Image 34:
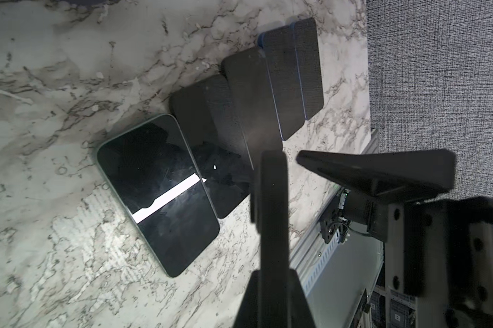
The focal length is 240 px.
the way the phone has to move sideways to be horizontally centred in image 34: right.
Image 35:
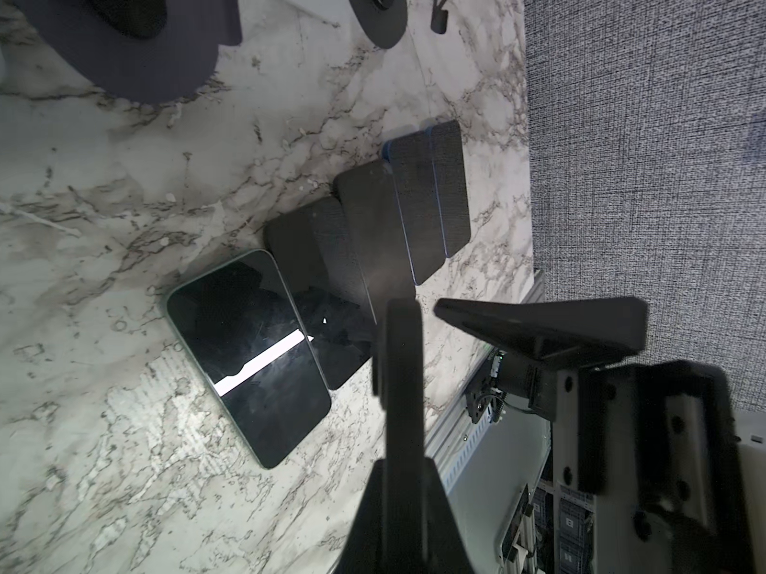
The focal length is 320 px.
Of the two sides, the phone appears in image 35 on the left.
